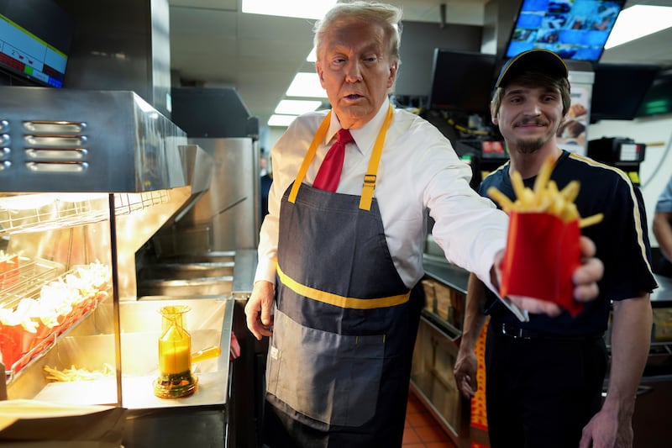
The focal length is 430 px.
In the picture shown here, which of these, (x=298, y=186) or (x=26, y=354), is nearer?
(x=26, y=354)

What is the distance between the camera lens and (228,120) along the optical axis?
361 cm

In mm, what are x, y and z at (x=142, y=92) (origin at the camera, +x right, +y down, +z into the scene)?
(-1043, -710, 2318)

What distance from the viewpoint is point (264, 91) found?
7945 mm

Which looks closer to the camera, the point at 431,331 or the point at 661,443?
the point at 661,443

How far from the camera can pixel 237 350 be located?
1.88 meters

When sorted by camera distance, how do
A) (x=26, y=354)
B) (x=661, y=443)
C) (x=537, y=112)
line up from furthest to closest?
(x=661, y=443), (x=537, y=112), (x=26, y=354)

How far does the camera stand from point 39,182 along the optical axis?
82 cm

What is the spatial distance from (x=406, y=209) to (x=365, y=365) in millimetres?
479

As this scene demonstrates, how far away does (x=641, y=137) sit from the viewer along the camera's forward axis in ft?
22.3

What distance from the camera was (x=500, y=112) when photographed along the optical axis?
1.62 meters

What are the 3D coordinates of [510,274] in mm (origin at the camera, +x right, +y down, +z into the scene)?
(235, 68, 580)

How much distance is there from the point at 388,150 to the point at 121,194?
0.97 meters

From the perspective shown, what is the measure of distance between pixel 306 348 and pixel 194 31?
461cm

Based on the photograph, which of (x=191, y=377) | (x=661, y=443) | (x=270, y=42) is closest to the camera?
(x=191, y=377)

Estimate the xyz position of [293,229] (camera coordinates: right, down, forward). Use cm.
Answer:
(-14, 2, 141)

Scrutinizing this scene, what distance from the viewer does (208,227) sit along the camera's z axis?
10.9 ft

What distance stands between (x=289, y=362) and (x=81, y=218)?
0.79m

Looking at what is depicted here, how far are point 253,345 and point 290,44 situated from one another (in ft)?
13.5

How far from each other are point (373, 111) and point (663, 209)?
6.78 ft

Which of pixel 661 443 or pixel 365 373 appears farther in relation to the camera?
pixel 661 443

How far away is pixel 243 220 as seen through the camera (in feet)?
11.1

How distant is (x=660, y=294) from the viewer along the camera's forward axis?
8.23ft
